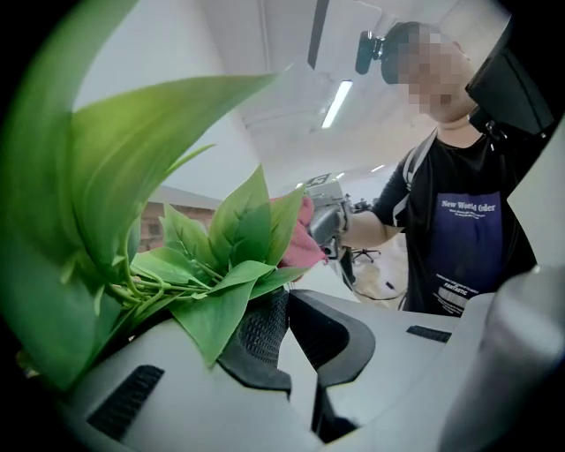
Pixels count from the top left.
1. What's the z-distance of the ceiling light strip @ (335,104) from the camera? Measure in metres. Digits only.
1.709
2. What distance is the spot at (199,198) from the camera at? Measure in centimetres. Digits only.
34.4
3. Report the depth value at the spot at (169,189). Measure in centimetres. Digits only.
21.5
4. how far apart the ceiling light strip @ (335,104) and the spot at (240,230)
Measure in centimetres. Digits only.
272.0
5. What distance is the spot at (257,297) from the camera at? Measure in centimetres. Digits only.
8.8
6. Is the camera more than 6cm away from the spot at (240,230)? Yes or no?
yes
